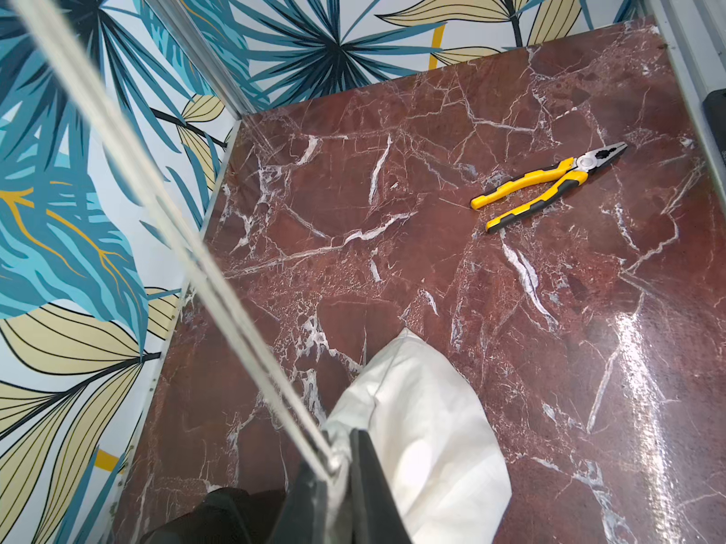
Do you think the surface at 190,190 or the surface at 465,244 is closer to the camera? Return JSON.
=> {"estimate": "surface at 465,244"}
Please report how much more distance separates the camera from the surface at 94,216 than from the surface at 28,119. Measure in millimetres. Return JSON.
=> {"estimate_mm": 68}
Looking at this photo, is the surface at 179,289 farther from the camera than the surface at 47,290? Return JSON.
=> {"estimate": true}
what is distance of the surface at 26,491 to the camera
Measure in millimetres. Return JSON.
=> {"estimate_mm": 336}
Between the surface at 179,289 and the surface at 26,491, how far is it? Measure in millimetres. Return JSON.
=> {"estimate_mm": 311}
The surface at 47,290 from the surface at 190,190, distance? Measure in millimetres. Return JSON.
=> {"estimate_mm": 287}
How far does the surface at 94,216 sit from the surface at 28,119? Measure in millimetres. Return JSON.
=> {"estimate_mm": 127}
